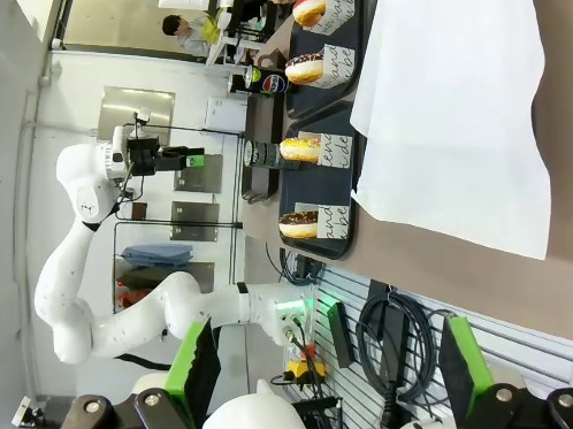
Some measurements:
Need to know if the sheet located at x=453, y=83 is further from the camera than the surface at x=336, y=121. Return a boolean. false
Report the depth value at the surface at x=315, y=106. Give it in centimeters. 77.8
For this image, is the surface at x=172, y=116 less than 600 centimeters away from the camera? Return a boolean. true
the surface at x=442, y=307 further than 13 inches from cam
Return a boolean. true
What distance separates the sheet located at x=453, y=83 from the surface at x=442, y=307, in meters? 0.373
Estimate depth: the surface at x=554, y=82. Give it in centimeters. 30.3
